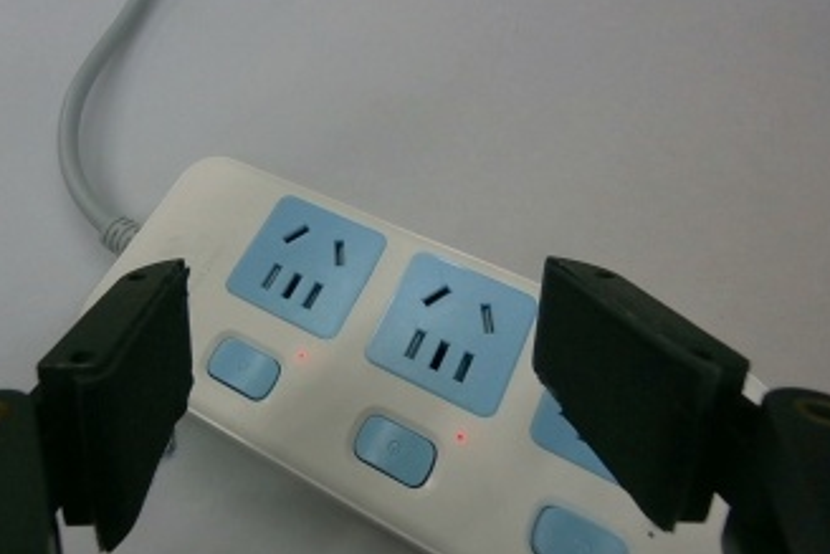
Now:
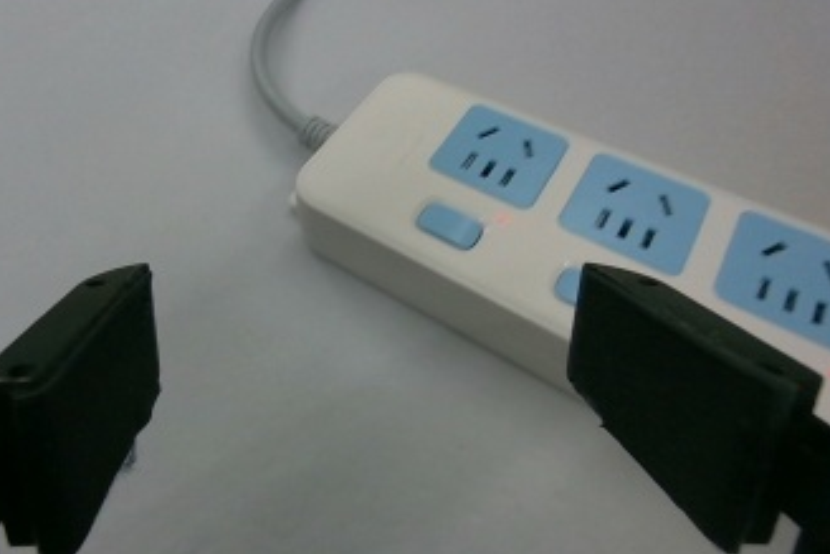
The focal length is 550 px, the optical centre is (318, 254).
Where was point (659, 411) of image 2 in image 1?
on the gripper
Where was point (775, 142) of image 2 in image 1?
[645, 182]
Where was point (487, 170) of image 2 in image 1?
[291, 288]
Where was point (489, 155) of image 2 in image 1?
[295, 266]
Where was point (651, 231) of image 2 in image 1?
[468, 356]
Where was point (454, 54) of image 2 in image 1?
[298, 98]
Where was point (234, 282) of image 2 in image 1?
hidden
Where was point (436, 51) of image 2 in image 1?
[279, 96]
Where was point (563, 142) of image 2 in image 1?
[379, 241]
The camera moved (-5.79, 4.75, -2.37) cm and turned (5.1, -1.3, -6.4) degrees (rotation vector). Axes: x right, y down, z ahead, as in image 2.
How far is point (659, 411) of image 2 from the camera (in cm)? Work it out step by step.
In image 1: it moves with the camera, so can't triangulate
Estimated depth ≈ 7.8 cm
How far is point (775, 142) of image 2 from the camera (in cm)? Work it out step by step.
In image 1: (645, 182)
Lens distortion: small
Corrected for the turn = (645, 182) rotated by (-5.1, 1.3, 6.4) degrees = (664, 268)
Parallax in y = 268 - 142 = 126 px
Pixels from centre = 268 - 254 = 14 px
Depth = (focal length · move down - pixels from centre · move ahead) / parallax = (550 · 4.75 - 14 · (-2.37)) / 126 = (2612.5 - (-33.18)) / 126 = 2645.68 / 126 = 21.0 cm
